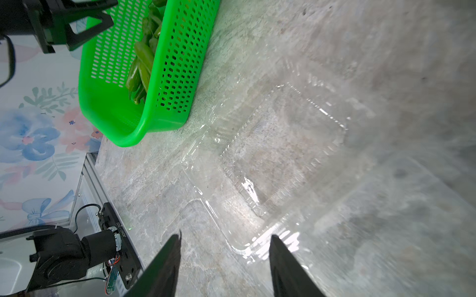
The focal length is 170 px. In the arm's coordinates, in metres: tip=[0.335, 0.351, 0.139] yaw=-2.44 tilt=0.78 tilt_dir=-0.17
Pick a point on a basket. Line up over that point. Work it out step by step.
Basket: pixel (175, 64)
Spot straight below the gripper: (284, 204)
Gap right in the picture ~ -0.120 m
Gap up in the picture ~ 0.167 m
Picture right, in the arm's axes = (cos(yaw), sin(yaw)) = (cos(-2.44), sin(-2.44)) = (-0.764, -0.645)
Picture up, in the arm's axes = (-sin(yaw), cos(yaw)) = (0.645, -0.764)
Move = gap right * picture right + gap up * picture up = -0.120 * (-0.764, -0.645) + 0.167 * (0.645, -0.764) = (0.199, -0.050) m
Target = tip + move = (0.335, 0.351) + (0.199, -0.050) = (0.534, 0.301) m
Distance to move = sqrt(0.199**2 + (-0.050)**2) = 0.205 m
Lined up to begin with (within 0.02 m)? 0.205 >= 0.02, so no
